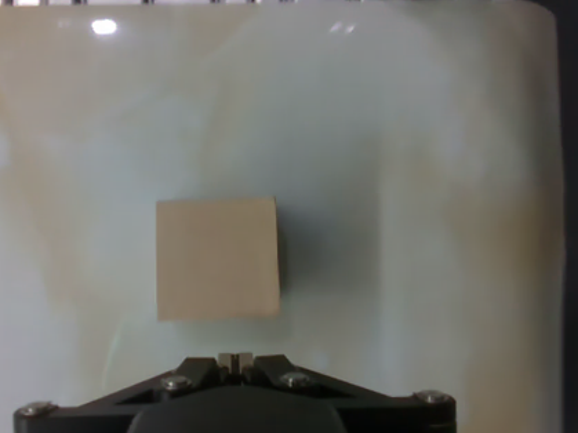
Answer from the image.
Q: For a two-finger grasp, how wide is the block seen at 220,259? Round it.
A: 6 centimetres
